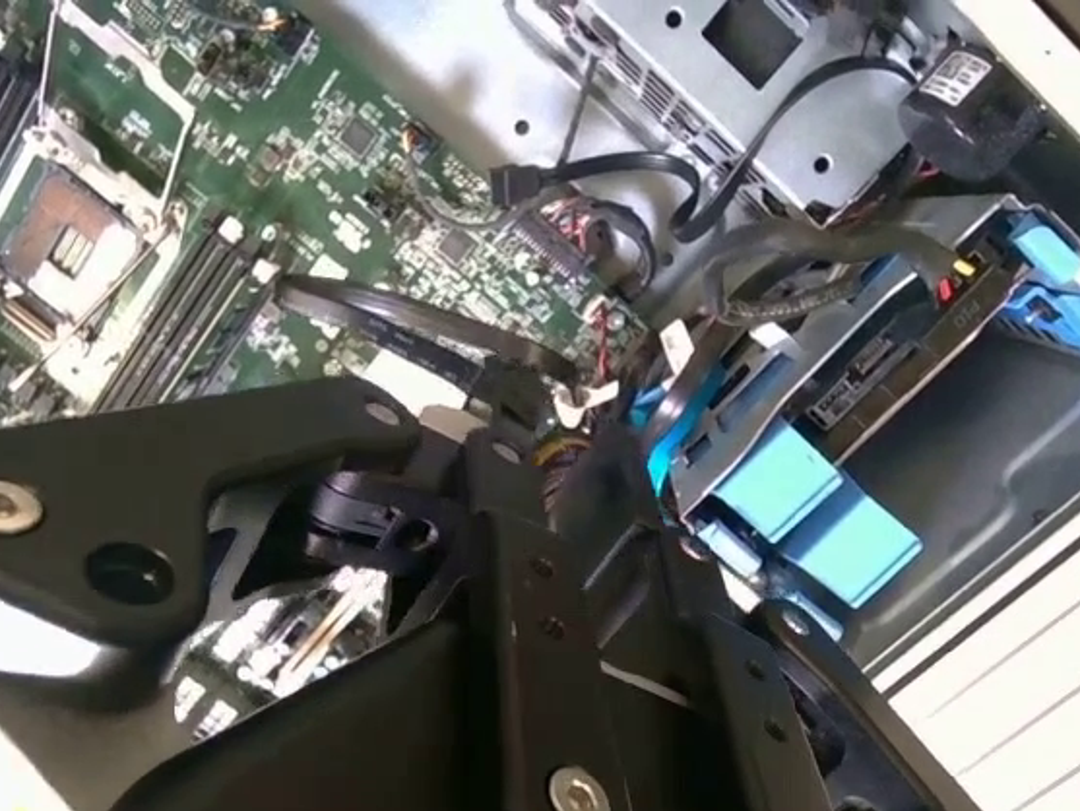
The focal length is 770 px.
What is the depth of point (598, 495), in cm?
13.4
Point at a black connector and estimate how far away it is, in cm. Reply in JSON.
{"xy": [516, 183], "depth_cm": 28.9}
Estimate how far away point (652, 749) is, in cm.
8.1
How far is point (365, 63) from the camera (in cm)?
31.4
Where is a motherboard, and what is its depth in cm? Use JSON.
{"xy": [128, 163], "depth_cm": 32.2}
